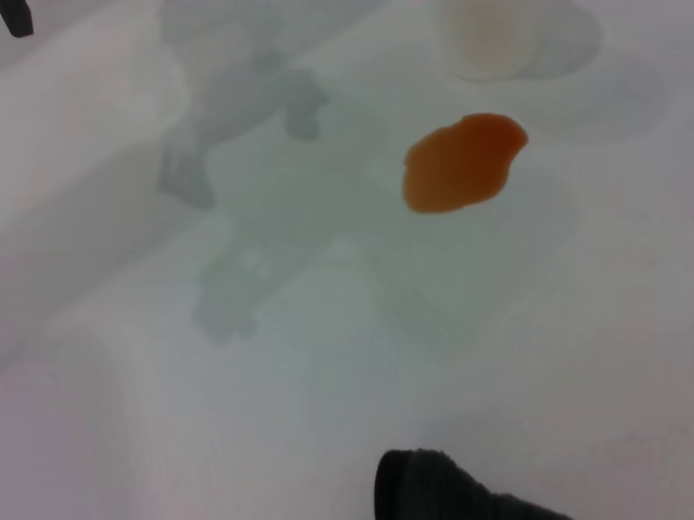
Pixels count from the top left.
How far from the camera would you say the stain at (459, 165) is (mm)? Around 340 millimeters.
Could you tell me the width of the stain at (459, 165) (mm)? Around 69 millimeters.
